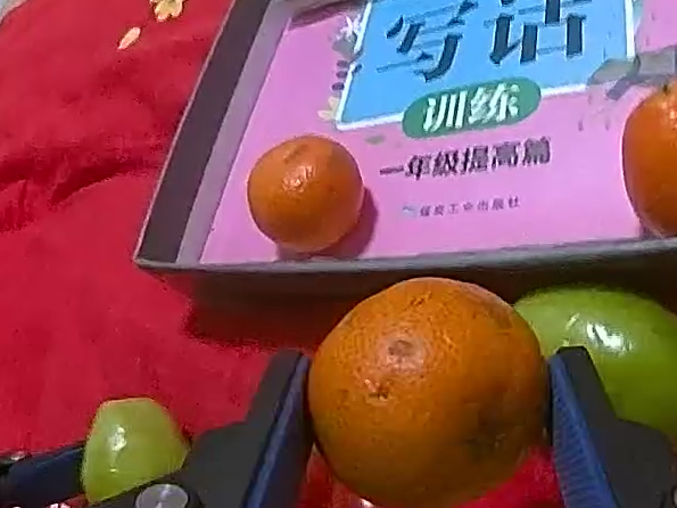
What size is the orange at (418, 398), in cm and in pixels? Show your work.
True size ~ 4.0 cm
Opposite edges: (320, 448), (536, 340)
Size in the image = sqrt((536 - 320)**2 + (448 - 340)**2) = 241 px
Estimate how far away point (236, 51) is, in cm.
29.4
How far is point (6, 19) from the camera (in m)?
0.517
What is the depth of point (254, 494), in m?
0.081
